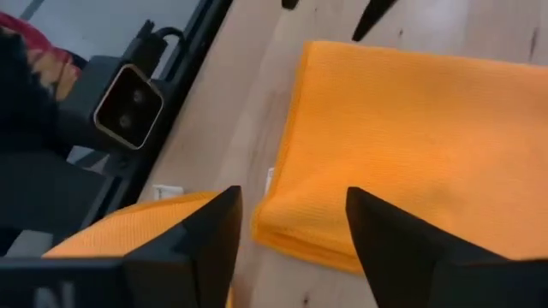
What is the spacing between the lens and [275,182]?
0.17 metres

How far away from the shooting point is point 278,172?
17.4 cm

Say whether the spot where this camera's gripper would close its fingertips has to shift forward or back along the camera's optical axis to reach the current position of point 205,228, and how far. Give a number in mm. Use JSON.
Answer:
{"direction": "back", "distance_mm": 38}

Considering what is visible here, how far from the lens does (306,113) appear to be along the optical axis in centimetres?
18.5

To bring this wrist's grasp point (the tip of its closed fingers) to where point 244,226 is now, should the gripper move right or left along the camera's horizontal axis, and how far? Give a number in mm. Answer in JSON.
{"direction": "left", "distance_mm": 28}

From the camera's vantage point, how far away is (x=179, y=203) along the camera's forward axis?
177 millimetres

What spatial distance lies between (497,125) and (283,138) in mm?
134

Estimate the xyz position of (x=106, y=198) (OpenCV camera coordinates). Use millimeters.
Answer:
(-114, 30, 190)

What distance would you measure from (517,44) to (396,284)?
0.702 ft

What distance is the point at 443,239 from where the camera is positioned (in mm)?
68

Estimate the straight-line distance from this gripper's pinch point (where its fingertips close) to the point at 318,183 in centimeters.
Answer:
6.1

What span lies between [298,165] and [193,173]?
2.87 inches

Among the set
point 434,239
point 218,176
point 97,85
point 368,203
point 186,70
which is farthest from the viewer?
point 186,70

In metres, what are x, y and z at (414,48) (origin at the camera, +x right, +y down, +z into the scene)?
(0.104, -0.078, 0.204)

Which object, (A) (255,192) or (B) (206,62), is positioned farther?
(B) (206,62)

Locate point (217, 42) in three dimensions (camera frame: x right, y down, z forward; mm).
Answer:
(-46, -93, 232)

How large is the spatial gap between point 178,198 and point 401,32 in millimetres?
201

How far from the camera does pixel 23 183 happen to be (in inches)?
20.48

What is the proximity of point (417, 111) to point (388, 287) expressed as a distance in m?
0.13

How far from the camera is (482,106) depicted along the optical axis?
6.93 inches

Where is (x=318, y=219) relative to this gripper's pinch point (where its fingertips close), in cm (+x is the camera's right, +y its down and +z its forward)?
(1.5, 1.8, 4.8)

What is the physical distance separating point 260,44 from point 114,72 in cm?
11.2

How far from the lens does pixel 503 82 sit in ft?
0.59

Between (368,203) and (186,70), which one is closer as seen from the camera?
(368,203)

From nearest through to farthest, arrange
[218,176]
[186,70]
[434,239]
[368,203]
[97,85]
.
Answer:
[434,239]
[368,203]
[97,85]
[218,176]
[186,70]

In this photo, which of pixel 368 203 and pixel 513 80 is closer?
pixel 368 203

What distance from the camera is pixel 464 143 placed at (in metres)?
0.17
